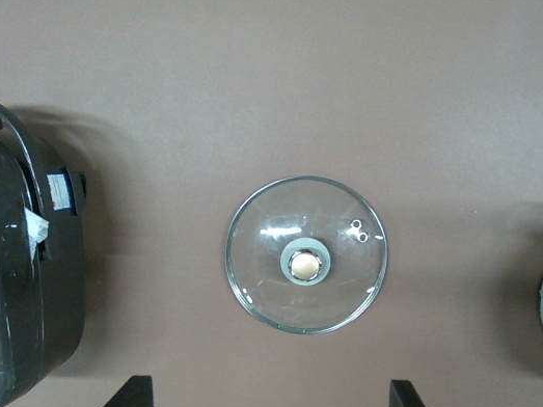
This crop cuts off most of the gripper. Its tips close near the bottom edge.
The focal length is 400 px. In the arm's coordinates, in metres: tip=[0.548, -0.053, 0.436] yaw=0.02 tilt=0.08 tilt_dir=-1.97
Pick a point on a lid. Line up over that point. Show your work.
Lid: pixel (307, 267)
Going straight down, the gripper lands at: (299, 247)
Offset right in the image ~ 0.012 m
Offset up in the image ~ -0.024 m
Image right, in the arm's axes = (cos(yaw), sin(yaw)) = (cos(0.02), sin(0.02)) = (1.000, 0.020)
Image up, in the arm's axes = (-sin(yaw), cos(yaw)) = (-0.020, 1.000)
Move = offset right * image right + offset up * image up = 0.012 * (1.000, 0.020) + (-0.024) * (-0.020, 1.000) = (0.012, -0.024) m
Goal = tip + move = (0.548, -0.053) + (0.012, -0.024) = (0.560, -0.077) m
Length of the move = sqrt(0.012**2 + (-0.024)**2) = 0.027 m
Lined up to begin with (within 0.02 m)? 0.027 >= 0.02, so no
